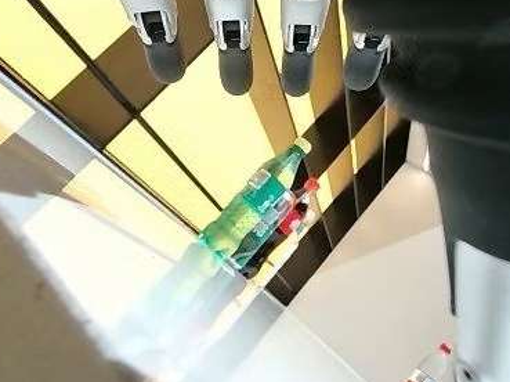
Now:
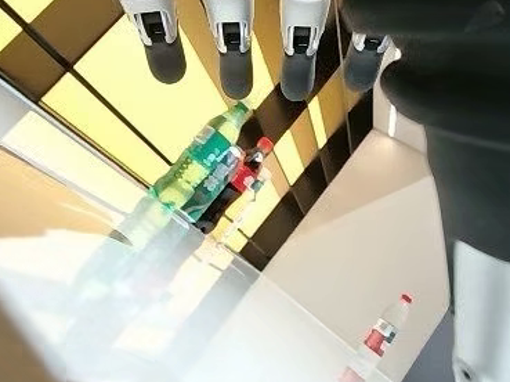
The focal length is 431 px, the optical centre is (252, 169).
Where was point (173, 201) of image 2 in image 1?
[224, 248]
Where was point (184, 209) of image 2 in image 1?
[233, 257]
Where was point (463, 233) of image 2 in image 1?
on the gripper
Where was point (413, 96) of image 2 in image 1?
on the gripper
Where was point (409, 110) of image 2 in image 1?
on the gripper
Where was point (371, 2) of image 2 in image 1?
on the gripper
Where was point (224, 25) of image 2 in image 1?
on the gripper
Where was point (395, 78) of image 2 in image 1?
on the gripper
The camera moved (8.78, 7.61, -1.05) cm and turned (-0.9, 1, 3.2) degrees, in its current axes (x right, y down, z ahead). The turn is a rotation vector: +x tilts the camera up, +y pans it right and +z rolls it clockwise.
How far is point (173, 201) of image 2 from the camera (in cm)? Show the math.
In image 1: (224, 248)
Lens distortion: small
With the camera's turn undone = (224, 248) rotated by (0.9, -1, -3.2) degrees = (221, 243)
Disparity in x = 221 - 173 = 48 px
Pixels from centre = 221 - 252 = -31 px
Depth = (focal length * move right - pixels from centre * move ahead) / disparity = (431 * 8.78 - (-31) * (-1.05)) / 48 = (3784.18 - 32.55) / 48 = 3751.63 / 48 = 78.2 cm
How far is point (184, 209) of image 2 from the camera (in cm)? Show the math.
In image 1: (233, 257)
Lens distortion: small
With the camera's turn undone = (233, 257) rotated by (0.9, -1, -3.2) degrees = (230, 251)
Disparity in x = 230 - 184 = 46 px
Pixels from centre = 230 - 252 = -22 px
Depth = (focal length * move right - pixels from centre * move ahead) / disparity = (431 * 8.78 - (-22) * (-1.05)) / 46 = (3784.18 - 23.1) / 46 = 3761.08 / 46 = 81.8 cm
